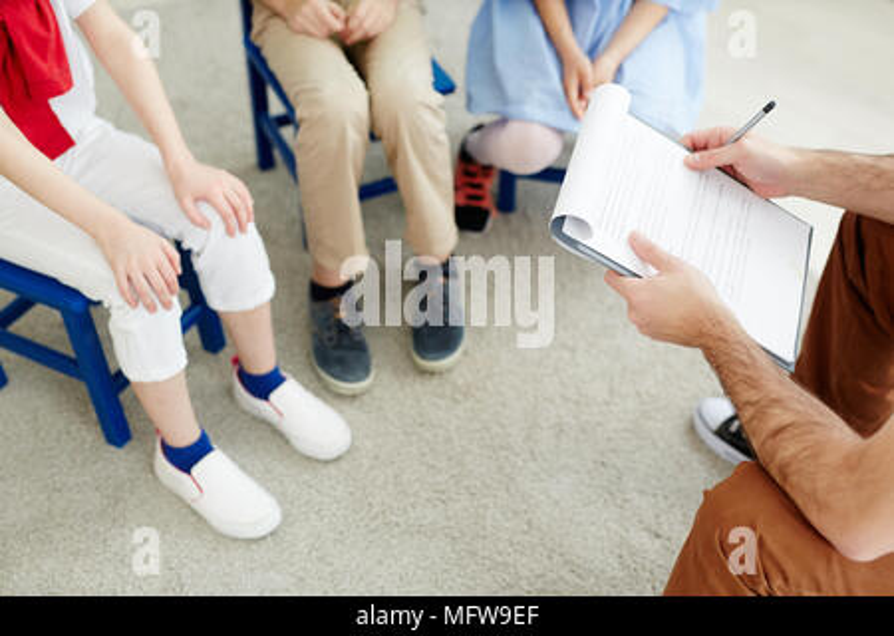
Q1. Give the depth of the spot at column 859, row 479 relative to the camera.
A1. Estimated at 1.288 meters.

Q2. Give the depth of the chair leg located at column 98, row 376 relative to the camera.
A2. Estimated at 1.706 meters.

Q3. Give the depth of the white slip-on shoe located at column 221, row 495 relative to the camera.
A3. Estimated at 1.706 meters.

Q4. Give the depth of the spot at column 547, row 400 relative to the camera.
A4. Estimated at 1.920 meters.

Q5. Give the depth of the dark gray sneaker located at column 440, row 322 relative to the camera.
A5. Estimated at 1.922 meters.

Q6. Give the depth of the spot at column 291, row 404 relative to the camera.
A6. Estimated at 1.813 meters.

